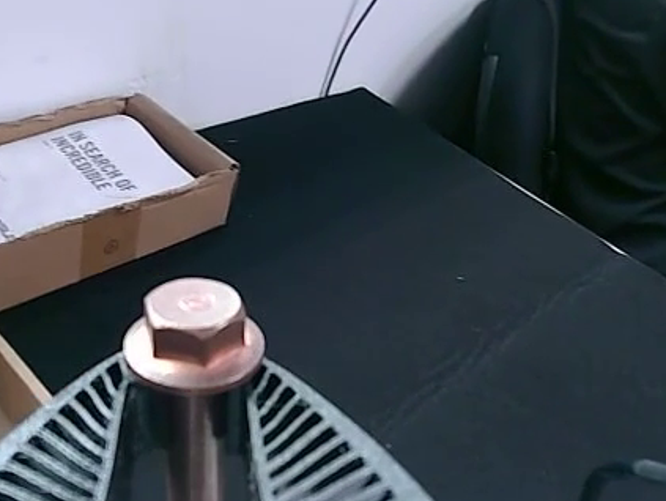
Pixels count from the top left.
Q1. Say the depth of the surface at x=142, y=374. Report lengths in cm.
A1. About 11.1 centimeters.

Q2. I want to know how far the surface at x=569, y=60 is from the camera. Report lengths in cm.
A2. About 90.9 centimeters.

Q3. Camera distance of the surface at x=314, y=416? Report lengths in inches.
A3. About 4.2 inches.

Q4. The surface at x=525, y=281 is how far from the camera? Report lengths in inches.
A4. About 23.9 inches.

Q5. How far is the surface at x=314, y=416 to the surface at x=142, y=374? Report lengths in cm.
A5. About 2.9 centimeters.

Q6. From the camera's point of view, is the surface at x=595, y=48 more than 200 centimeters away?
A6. Nope.

